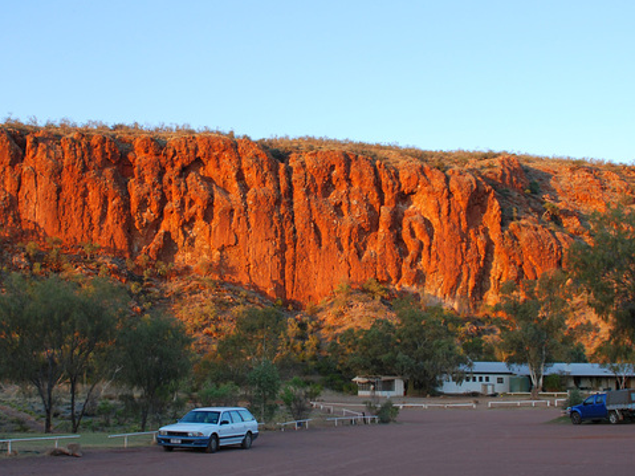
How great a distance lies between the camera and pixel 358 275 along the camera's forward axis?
256 feet

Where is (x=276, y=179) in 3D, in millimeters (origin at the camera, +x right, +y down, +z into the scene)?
(-4577, -6464, 78856)

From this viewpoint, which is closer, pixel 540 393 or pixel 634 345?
pixel 634 345

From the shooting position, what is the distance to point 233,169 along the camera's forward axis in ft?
254

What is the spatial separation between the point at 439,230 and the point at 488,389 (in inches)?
780

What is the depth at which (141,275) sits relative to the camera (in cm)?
7063

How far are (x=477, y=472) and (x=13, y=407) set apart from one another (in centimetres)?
2956

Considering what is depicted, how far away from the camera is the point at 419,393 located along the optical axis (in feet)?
204

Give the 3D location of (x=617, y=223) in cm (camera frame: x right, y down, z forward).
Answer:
(1413, -70, 3417)

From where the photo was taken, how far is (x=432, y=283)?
78.8 metres

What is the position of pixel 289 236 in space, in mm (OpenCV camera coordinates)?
(-3065, -151, 77827)

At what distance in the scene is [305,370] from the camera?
61991 mm

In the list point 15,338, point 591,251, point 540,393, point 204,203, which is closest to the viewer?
point 15,338

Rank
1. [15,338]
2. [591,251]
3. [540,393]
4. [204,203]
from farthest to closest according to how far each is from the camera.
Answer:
[204,203] → [540,393] → [591,251] → [15,338]

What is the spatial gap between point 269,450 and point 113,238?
55203 mm

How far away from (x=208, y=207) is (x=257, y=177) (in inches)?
252

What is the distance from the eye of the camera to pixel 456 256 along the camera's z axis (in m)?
79.3

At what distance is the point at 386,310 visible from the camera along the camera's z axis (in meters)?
71.9

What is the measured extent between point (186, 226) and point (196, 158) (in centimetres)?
762

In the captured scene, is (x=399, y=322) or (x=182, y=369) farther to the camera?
(x=399, y=322)

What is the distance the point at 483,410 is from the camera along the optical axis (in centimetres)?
4861

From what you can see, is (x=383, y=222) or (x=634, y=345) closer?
(x=634, y=345)

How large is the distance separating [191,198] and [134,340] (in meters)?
48.6
